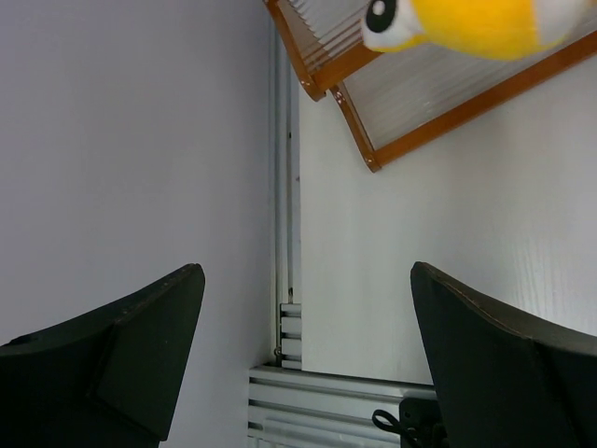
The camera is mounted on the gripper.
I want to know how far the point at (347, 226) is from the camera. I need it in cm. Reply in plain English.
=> The camera is 47.1cm from the point at (347, 226).
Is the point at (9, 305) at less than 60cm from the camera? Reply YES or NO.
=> YES
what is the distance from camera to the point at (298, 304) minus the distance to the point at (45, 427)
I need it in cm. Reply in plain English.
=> By about 44.0cm.
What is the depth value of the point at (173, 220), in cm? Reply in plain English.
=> It's 41.8cm away.
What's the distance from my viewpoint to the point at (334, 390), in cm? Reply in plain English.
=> The depth is 45.6cm.
